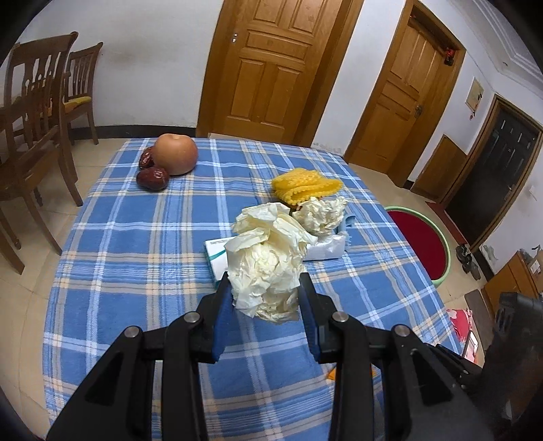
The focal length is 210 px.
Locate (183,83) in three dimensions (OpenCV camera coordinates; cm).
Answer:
(-64.7, -106.1, 121.7)

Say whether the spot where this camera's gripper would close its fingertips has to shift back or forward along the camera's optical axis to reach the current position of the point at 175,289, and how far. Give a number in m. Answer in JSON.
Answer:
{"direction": "forward", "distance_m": 0.053}

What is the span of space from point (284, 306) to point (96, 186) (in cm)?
33.5

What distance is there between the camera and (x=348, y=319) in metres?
0.074

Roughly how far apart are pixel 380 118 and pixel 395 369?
7.708ft

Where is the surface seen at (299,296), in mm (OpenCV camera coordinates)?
(16, 39, 107)

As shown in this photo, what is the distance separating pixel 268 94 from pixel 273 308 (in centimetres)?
187.5

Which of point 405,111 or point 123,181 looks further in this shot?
point 405,111

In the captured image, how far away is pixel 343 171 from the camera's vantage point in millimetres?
476

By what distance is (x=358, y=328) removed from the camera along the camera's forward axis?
0.222 ft

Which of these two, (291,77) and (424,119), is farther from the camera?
(424,119)

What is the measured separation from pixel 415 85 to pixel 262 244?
100.14 inches

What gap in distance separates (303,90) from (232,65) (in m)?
0.648

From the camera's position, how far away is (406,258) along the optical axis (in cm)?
30.6

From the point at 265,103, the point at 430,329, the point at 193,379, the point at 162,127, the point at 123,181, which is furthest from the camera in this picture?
the point at 265,103

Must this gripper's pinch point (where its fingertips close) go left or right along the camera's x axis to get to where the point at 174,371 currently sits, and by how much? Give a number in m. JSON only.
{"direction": "left", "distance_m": 0.028}

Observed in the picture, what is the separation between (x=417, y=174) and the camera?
2051 millimetres

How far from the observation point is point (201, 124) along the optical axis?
4.907 ft

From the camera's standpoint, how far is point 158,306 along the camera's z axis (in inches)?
6.52

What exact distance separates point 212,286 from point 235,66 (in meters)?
1.807

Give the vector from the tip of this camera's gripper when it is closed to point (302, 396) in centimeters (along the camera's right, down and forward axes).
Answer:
(2.9, 11.7, 0.6)

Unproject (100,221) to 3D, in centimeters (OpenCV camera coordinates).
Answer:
(-22.1, -0.4, 20.7)

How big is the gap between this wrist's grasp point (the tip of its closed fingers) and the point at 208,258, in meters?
0.093

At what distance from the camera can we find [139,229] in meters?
0.219

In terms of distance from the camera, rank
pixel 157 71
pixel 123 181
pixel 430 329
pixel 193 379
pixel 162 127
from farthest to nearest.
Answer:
pixel 162 127
pixel 157 71
pixel 123 181
pixel 430 329
pixel 193 379

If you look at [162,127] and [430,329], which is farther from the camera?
[162,127]

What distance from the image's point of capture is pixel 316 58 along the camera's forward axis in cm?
132.5
